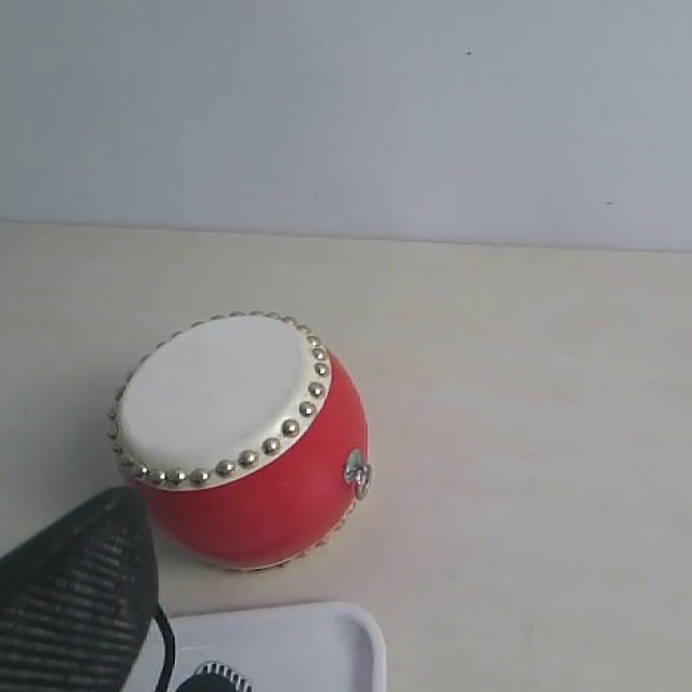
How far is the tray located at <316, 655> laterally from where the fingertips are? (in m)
Roughly 0.06 m left for the tray located at <316, 655>.
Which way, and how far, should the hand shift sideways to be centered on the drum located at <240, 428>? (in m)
Maybe 0.10 m left.
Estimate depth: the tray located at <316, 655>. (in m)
Close to 0.39 m.
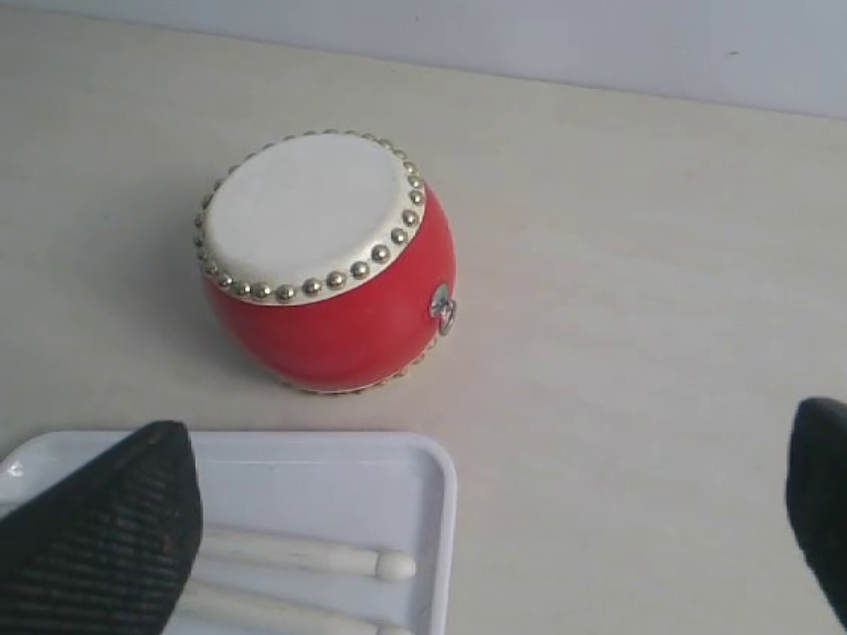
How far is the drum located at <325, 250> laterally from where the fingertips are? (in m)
Roughly 0.07 m left for the drum located at <325, 250>.
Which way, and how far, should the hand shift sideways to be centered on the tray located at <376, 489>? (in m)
Maybe 0.05 m left.
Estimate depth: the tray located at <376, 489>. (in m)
Close to 0.39 m.
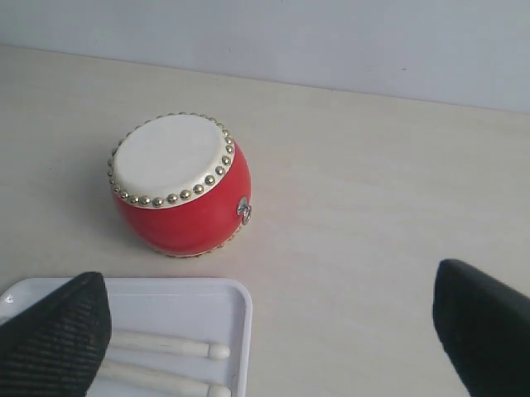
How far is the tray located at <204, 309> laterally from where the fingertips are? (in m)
Roughly 0.06 m left for the tray located at <204, 309>.
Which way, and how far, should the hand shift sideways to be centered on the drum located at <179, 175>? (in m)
Maybe 0.07 m left.
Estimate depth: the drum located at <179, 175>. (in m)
Close to 0.37 m.
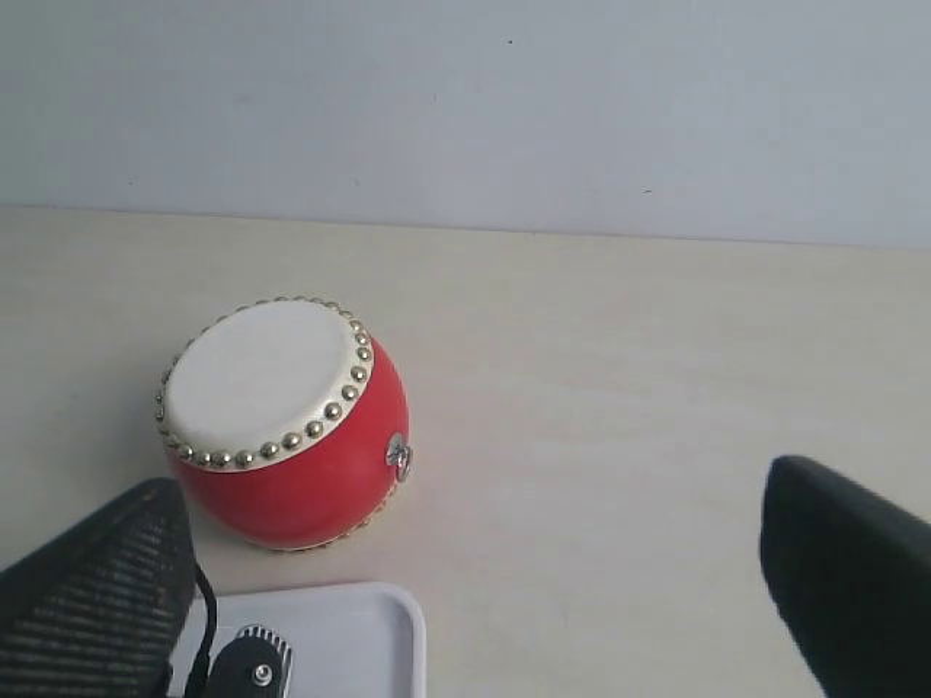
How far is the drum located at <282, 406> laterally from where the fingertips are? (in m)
Roughly 0.09 m left for the drum located at <282, 406>.
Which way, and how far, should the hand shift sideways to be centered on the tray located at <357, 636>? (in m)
Maybe 0.06 m left.
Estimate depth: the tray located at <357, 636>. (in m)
Close to 0.39 m.
